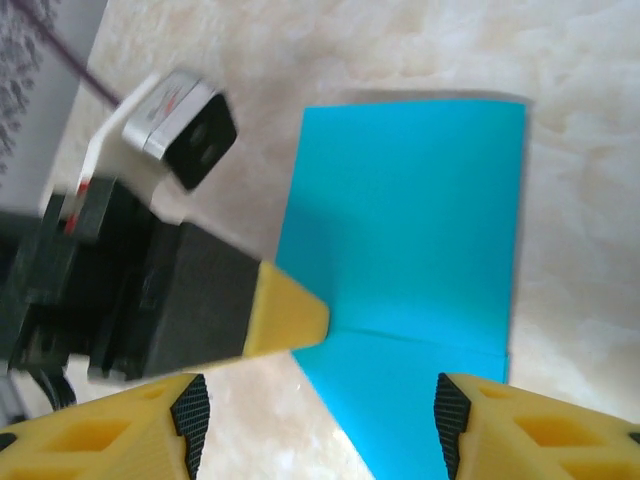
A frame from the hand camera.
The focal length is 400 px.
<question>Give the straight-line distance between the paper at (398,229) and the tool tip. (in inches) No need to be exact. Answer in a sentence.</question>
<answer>The gap between the jaw tips and the paper at (398,229) is about 4 inches.</answer>
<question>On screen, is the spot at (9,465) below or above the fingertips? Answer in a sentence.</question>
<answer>The spot at (9,465) appears below the fingertips in the photo.</answer>
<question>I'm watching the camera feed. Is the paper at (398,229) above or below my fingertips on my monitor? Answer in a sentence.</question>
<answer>The paper at (398,229) appears above the fingertips in the image.</answer>
